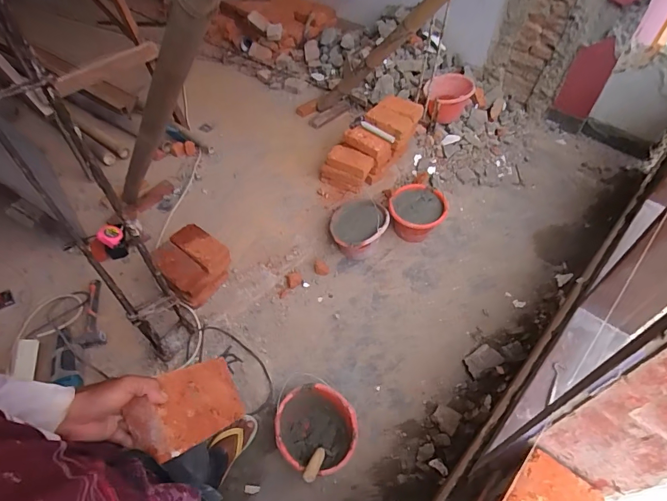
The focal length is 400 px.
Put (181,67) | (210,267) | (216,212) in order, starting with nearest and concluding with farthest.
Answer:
(181,67) < (210,267) < (216,212)

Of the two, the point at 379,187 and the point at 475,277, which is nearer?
the point at 475,277

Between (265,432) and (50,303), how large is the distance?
1.042 meters

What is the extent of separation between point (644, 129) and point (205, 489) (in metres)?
2.622

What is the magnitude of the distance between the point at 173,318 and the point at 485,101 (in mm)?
2084

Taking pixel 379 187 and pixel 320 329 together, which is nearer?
pixel 320 329

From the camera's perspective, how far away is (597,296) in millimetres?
1054

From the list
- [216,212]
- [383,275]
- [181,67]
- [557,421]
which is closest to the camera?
[557,421]

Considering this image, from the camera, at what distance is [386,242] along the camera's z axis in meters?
1.854

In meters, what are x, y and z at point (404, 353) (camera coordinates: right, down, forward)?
(0.264, 0.389, 1.513)

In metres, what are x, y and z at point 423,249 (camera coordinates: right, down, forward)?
(0.405, 0.000, 1.853)

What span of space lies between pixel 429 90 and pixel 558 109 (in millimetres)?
805

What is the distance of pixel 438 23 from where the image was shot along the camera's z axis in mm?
2106

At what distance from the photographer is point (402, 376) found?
1459mm

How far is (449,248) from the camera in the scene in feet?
6.112

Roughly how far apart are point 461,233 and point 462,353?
635 mm

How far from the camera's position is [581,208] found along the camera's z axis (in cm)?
196.3

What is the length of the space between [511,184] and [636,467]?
184.7cm

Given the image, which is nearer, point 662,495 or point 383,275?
point 383,275

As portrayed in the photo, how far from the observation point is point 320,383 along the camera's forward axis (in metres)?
1.292

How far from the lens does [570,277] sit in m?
1.733

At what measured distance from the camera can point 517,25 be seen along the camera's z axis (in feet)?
7.511

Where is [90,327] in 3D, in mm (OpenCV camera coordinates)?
(-907, 286, 1466)
